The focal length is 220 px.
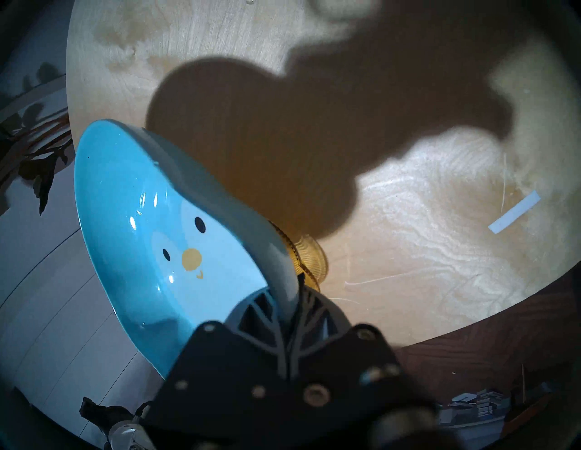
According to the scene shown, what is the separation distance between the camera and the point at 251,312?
0.293 feet

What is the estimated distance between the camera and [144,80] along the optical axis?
0.590 ft

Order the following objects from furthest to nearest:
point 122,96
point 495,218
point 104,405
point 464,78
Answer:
point 104,405 > point 122,96 > point 495,218 > point 464,78

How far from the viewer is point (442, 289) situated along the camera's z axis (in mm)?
201

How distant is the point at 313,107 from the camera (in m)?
0.15

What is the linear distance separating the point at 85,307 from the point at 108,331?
31.6 centimetres

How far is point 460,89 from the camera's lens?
10.7 centimetres

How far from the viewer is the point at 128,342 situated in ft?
5.39

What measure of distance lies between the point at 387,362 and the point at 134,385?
88.83 inches

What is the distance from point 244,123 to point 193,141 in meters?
0.06

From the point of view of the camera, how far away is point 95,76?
19.4 cm

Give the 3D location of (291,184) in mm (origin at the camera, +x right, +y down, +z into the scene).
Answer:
(3, -37, 195)

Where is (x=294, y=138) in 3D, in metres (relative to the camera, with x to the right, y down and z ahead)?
(0.005, -0.067, 0.167)

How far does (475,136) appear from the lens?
118 mm

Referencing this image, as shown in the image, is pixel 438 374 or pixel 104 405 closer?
pixel 104 405

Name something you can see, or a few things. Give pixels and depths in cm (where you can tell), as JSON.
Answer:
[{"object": "blue plate", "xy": [151, 239]}, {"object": "amber plate", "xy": [308, 254], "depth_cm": 23.8}]

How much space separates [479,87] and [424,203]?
0.09 metres

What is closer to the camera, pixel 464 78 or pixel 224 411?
pixel 224 411
